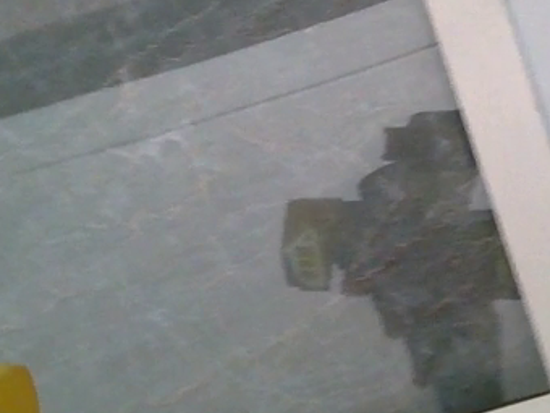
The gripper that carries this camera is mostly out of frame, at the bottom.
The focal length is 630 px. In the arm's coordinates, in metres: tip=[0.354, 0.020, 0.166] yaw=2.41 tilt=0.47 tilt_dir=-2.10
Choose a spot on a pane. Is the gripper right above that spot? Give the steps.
Pane: pixel (154, 164)
Where the gripper would land: (395, 255)
Offset right in the picture ≈ -0.096 m
Offset up in the picture ≈ 0.035 m
Picture right, in the arm's axes = (cos(yaw), sin(yaw)) = (cos(2.41), sin(2.41)) = (-0.744, 0.668)
Picture up, in the arm's axes = (-sin(yaw), cos(yaw)) = (-0.668, -0.744)
Move = offset right × picture right + offset up × picture up = -0.096 × (-0.744, 0.668) + 0.035 × (-0.668, -0.744) = (0.048, -0.090) m
New position = tip + move = (0.354, 0.020) + (0.048, -0.090) = (0.402, -0.070) m
Length of the move = √(0.048² + (-0.090)²) = 0.102 m
Lined up (within 0.02 m)? 0.102 ≥ 0.02, so no
